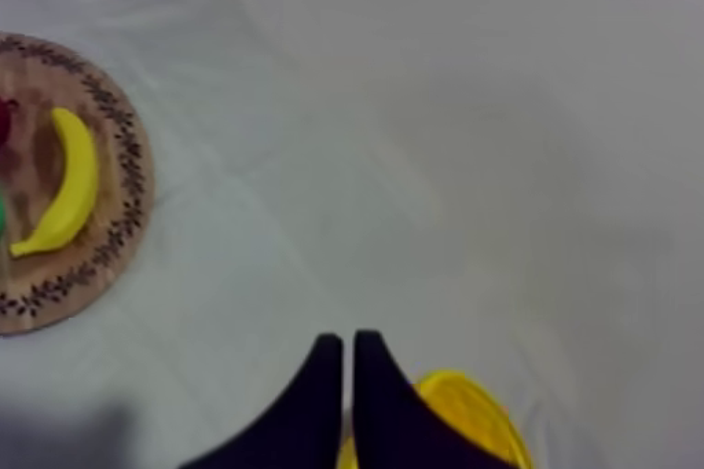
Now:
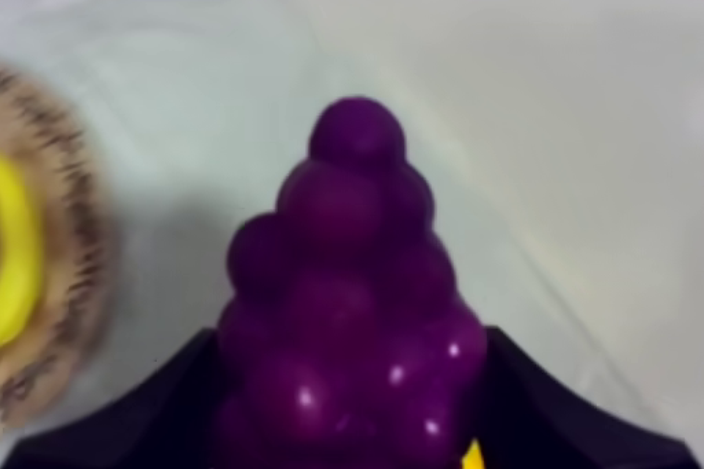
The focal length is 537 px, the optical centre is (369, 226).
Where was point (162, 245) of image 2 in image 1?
[189, 211]
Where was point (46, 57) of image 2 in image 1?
[102, 66]
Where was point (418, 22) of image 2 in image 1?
[386, 87]
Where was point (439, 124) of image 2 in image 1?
[399, 168]
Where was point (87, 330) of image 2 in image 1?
[124, 254]
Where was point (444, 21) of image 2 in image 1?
[406, 85]
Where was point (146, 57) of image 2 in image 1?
[181, 83]
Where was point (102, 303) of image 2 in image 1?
[139, 238]
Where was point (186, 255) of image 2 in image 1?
[207, 222]
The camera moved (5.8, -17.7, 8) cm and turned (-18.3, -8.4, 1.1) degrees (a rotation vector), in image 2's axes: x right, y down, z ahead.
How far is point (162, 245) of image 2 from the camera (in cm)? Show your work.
Same point in image 1: (189, 211)
Lens distortion: too large to triangulate
Estimated depth ≈ 38.6 cm
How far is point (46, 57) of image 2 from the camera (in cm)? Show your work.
Same point in image 1: (102, 66)
Lens distortion: too large to triangulate
Estimated depth ≈ 38.2 cm
